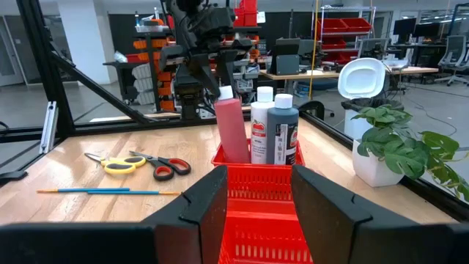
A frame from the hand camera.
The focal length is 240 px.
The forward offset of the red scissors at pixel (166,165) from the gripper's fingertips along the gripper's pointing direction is 338 millimetres.
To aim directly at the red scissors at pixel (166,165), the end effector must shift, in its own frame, down.
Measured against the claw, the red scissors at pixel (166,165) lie left.
